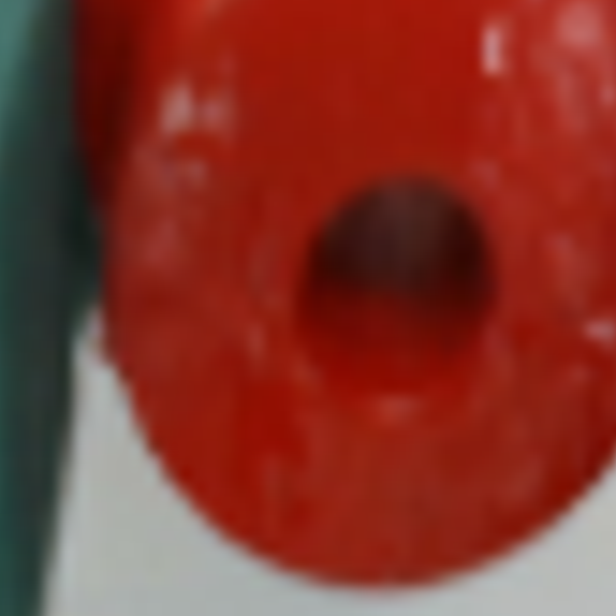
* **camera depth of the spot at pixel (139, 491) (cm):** 30
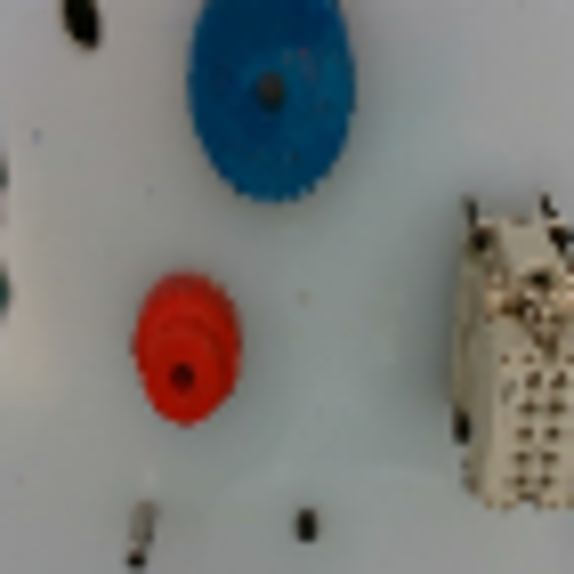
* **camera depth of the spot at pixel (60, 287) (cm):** 30
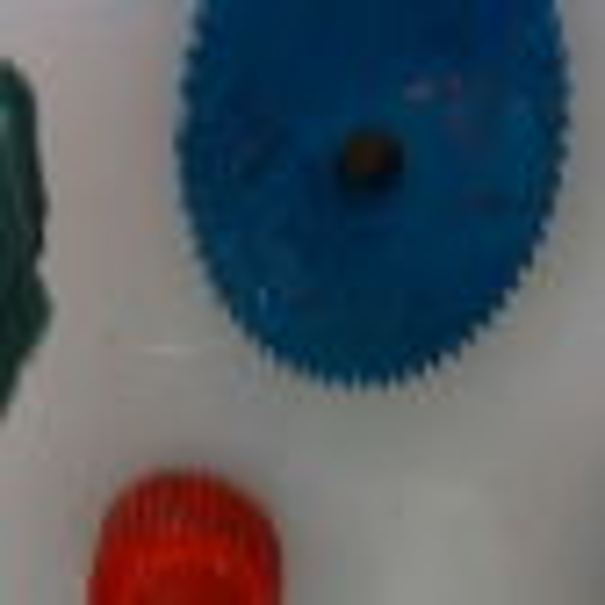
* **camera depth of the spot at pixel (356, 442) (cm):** 31
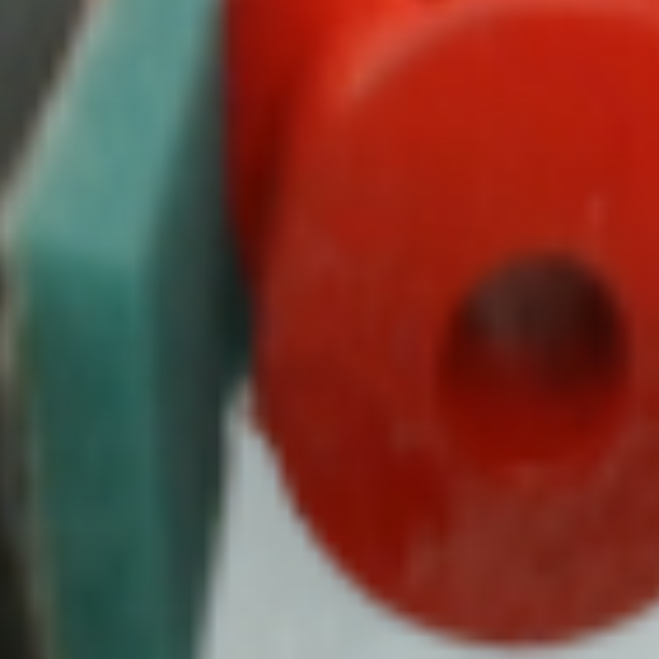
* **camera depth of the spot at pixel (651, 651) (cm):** 29
